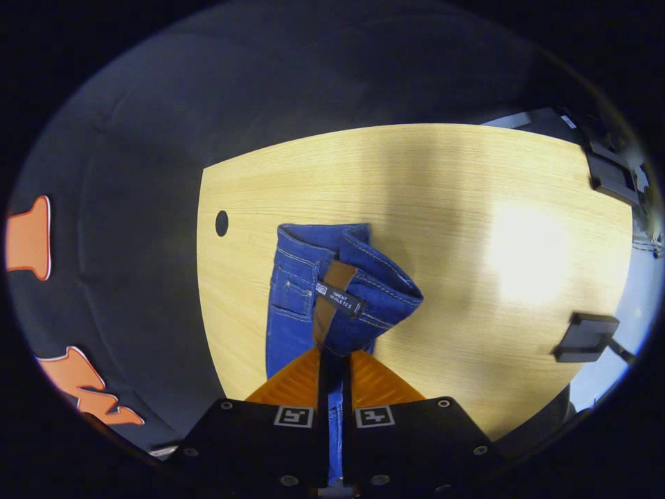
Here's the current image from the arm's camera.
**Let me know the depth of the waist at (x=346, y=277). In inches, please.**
It's 4.6 in away.

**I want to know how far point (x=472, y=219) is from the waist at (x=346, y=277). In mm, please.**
115 mm or so.

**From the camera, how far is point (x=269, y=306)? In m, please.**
About 0.276 m.

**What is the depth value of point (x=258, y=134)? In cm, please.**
The depth is 40.4 cm.

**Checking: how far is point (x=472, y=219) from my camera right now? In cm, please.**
14.7 cm from the camera.

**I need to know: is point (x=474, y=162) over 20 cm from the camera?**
No

